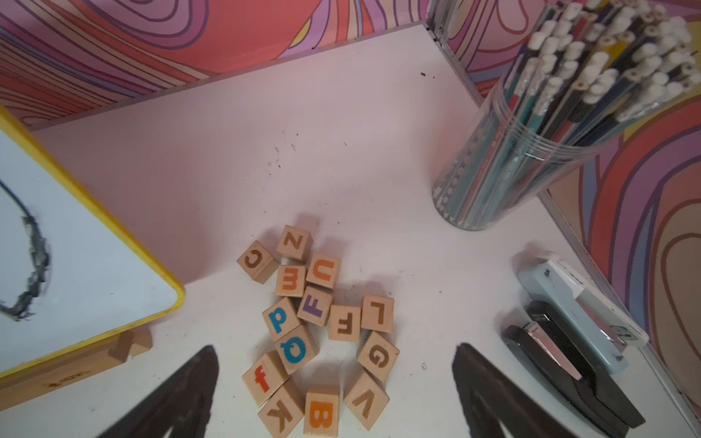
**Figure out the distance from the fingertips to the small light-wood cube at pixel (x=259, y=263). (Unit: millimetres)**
191

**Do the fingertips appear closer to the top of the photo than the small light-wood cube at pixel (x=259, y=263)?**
no

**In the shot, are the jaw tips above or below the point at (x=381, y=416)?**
above

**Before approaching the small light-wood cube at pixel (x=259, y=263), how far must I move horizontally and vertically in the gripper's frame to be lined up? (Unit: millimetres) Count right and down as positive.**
(-89, 71)

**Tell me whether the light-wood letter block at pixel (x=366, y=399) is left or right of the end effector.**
right

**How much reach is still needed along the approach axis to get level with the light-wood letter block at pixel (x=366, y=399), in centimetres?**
6.4

